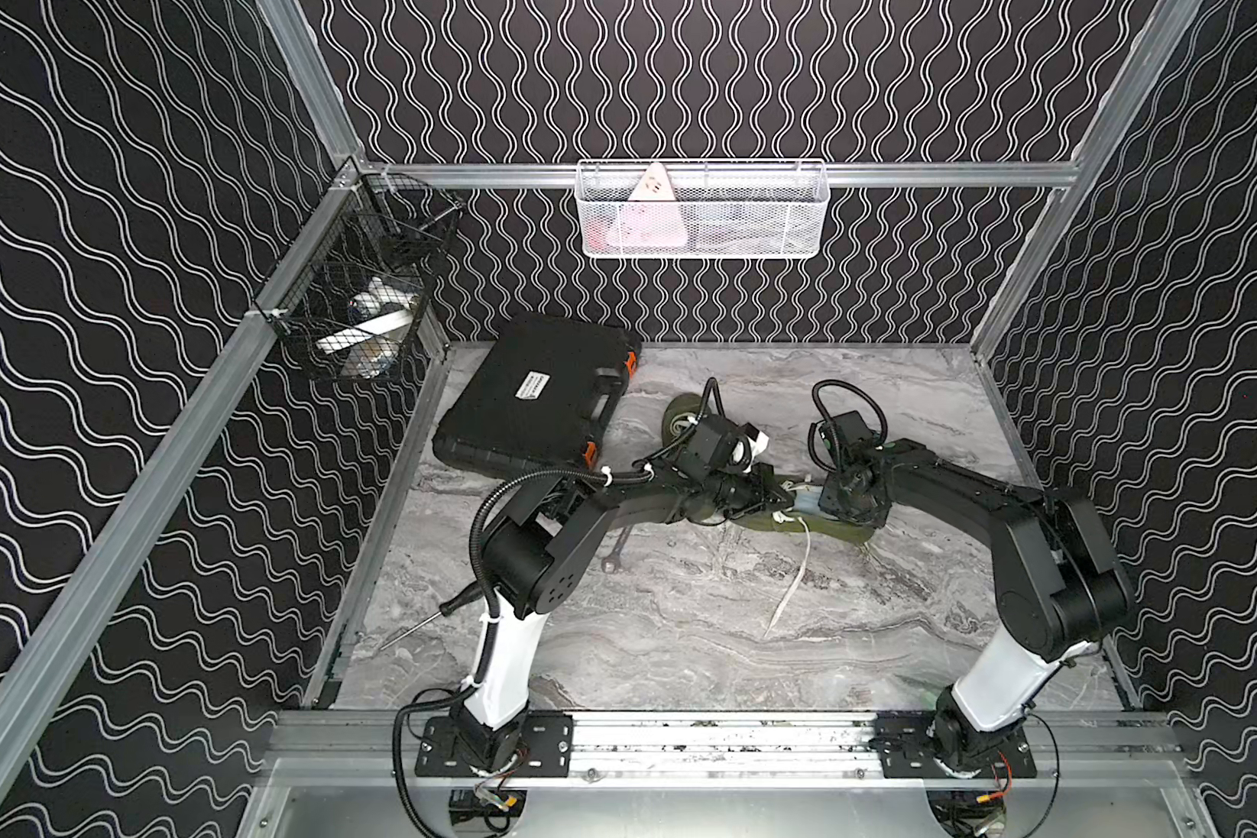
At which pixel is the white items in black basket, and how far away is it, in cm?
(377, 318), 76.1 cm
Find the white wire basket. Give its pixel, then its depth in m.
(628, 208), 0.911 m
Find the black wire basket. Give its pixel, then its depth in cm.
(351, 302), 85.5 cm
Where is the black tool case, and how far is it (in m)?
(533, 370), 1.089 m
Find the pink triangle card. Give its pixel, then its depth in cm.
(651, 217), 88.1 cm
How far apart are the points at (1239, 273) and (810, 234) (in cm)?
52.7
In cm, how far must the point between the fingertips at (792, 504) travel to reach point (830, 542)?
10.6
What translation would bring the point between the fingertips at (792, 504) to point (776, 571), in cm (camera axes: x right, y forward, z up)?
-2.5, 0.4, -10.9
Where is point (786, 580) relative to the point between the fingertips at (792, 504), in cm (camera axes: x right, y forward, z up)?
-1.1, -0.9, -11.9
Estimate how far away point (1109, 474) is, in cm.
88.2
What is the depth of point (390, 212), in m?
1.010
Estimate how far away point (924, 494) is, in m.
0.624
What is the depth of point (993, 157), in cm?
95.2
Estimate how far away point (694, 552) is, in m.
0.944
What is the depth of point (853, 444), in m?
0.778
